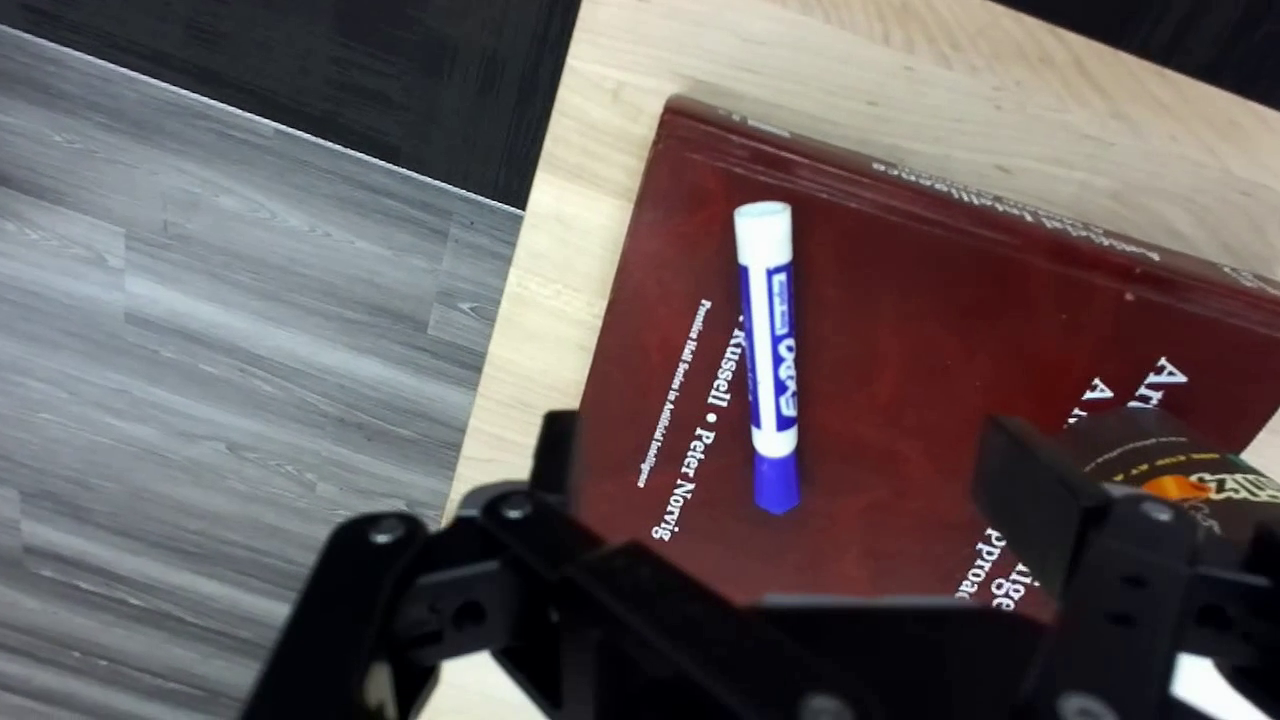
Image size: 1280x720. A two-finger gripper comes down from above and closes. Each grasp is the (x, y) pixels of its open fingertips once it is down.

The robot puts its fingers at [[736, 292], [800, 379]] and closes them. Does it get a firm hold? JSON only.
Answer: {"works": false, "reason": "too_narrow"}

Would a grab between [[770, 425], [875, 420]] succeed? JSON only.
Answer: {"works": false, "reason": "finger_hits_object"}

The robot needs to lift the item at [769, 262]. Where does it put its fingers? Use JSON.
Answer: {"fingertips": [[716, 367], [823, 361]]}

